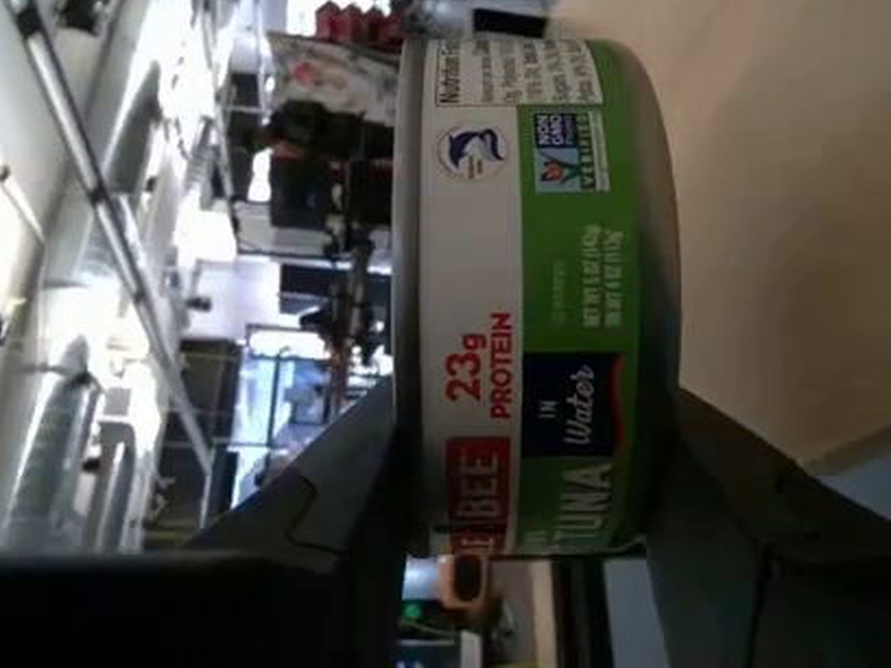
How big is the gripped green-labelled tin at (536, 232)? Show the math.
Physical size ≈ 7.0 cm
Endpoints: (536, 40), (536, 553)
Apparent size = 553 − 40 = 513 px
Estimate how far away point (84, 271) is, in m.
3.998
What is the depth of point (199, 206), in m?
4.567
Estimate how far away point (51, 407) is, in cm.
391.2
